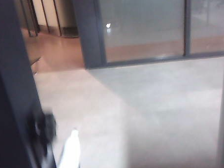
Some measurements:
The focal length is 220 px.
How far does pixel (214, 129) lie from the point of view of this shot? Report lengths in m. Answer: 1.541 meters
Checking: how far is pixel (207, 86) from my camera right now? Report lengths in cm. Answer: 215.9 centimeters
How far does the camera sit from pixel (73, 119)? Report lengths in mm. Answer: 1821 millimeters
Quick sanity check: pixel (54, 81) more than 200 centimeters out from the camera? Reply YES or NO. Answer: YES
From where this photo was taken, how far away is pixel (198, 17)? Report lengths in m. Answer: 2.627 meters
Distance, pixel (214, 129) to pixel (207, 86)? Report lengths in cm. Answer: 71.2 centimeters
